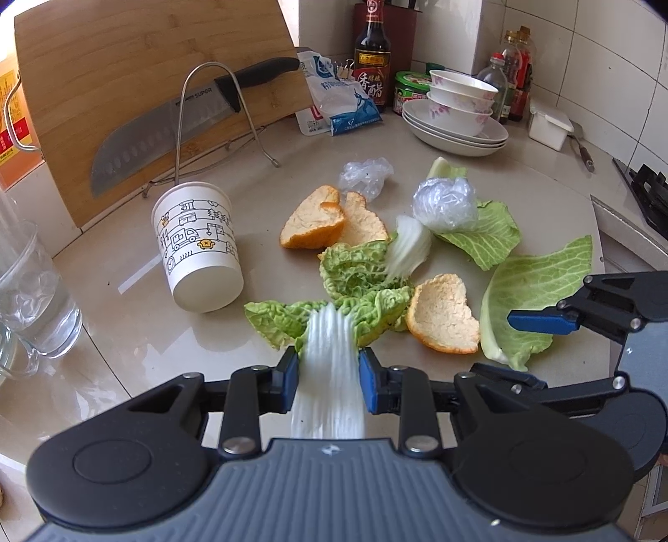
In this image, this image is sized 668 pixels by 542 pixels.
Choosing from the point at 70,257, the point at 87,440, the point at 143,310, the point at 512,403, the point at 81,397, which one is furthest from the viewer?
the point at 70,257

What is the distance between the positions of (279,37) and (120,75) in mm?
234

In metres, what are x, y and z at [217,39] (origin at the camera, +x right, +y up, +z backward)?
(-0.132, 0.282, -0.265)

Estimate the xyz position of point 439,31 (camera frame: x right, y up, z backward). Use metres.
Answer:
(0.230, 0.526, -0.470)

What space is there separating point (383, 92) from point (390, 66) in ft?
0.215

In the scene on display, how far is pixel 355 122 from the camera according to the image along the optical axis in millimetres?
451

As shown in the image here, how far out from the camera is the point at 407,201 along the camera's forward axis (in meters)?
0.330

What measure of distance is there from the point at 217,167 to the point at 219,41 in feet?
0.562

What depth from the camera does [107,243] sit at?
0.277m

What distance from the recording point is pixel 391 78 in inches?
20.31

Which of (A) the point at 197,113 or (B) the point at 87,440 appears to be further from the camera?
(A) the point at 197,113

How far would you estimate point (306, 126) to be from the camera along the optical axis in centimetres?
45.0

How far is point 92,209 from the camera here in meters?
0.214

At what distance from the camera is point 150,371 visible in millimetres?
188

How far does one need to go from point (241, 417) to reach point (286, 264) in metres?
0.199

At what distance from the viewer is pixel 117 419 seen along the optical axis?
5.8 centimetres

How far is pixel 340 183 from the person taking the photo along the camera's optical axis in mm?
316

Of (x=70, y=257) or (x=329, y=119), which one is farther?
(x=329, y=119)

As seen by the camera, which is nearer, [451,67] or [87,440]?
[87,440]

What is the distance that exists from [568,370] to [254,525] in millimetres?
263

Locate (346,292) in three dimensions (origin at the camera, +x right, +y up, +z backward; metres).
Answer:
(0.011, -0.008, -0.208)

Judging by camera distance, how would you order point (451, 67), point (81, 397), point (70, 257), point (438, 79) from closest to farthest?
point (81, 397), point (70, 257), point (438, 79), point (451, 67)

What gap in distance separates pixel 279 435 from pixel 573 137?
1.053 m
